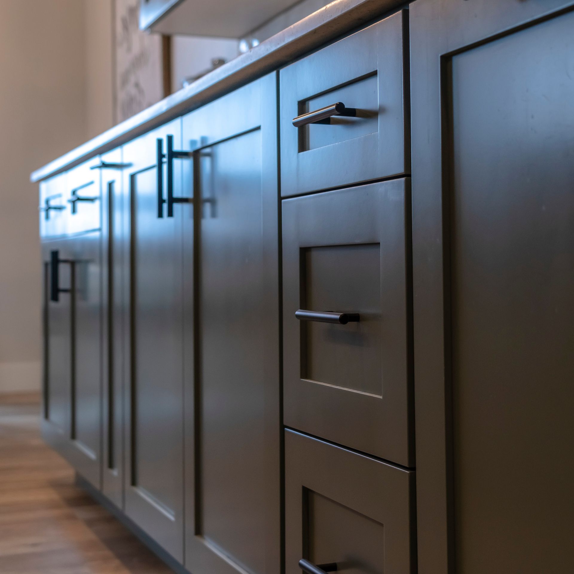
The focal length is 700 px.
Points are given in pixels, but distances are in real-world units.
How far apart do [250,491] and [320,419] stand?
0.28 metres

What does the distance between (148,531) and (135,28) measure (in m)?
2.79

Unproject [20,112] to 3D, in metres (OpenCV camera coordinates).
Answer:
(-1.71, -1.12, 4.48)

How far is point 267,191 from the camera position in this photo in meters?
1.08

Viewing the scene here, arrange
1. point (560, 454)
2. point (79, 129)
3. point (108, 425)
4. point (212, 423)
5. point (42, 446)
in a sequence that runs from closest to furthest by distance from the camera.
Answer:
point (560, 454), point (212, 423), point (108, 425), point (42, 446), point (79, 129)

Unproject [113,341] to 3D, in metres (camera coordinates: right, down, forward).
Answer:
(-0.45, 0.14, 1.82)

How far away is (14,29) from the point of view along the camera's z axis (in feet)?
14.7

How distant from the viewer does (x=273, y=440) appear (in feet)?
3.52

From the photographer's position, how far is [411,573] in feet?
2.57

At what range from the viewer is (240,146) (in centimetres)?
118

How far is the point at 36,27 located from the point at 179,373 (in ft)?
12.7

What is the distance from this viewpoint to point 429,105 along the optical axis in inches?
29.4

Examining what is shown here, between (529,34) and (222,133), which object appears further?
(222,133)

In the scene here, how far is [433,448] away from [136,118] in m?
1.14

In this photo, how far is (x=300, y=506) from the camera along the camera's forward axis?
3.27ft

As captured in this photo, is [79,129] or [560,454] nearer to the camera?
[560,454]

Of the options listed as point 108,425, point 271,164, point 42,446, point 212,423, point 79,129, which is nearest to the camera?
point 271,164

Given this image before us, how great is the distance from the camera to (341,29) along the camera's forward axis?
2.95 ft

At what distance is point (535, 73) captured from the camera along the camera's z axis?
25.0 inches

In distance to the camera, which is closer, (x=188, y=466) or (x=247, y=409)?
(x=247, y=409)

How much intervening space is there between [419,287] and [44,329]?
2.07m

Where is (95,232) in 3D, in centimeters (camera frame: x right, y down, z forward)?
(-53, -15, 195)

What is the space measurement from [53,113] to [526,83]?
4.39 meters
